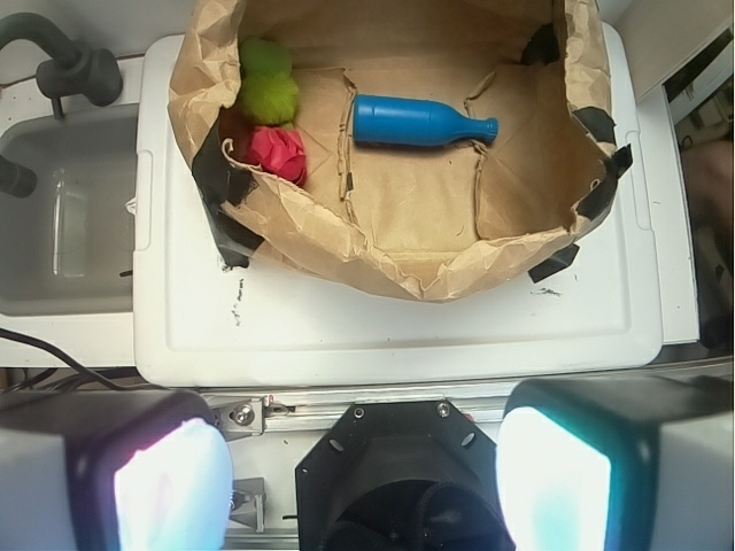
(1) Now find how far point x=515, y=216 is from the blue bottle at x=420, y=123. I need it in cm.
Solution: 10.0 cm.
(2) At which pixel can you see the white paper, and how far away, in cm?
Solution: Not visible.
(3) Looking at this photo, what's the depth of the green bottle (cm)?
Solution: No green bottle in view.
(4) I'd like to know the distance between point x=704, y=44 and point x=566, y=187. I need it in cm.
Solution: 13.3 cm.
